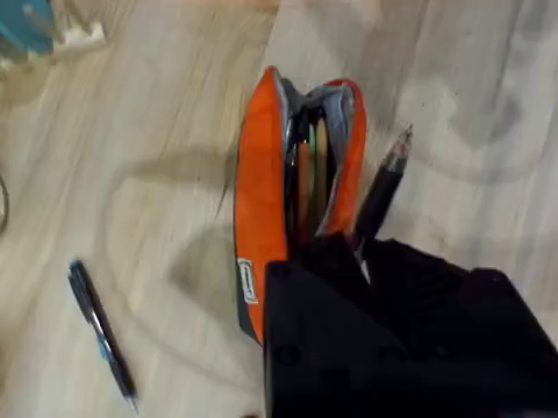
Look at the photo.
How far is point x=288, y=182 from where the picture was taken (cm)? Return JSON.
Answer: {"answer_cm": 36.3}
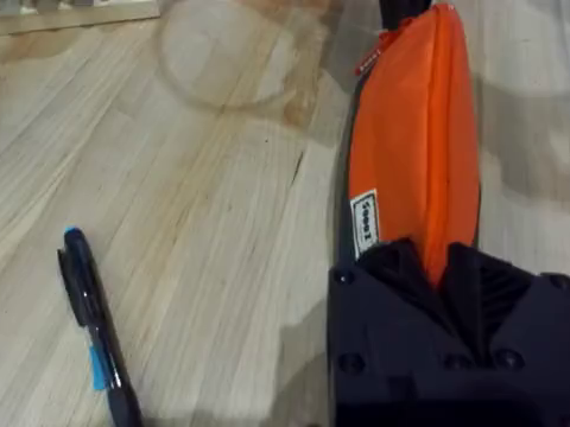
How far is point x=482, y=38 from where the picture was taken (cm)? Return JSON.
Answer: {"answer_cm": 40.3}
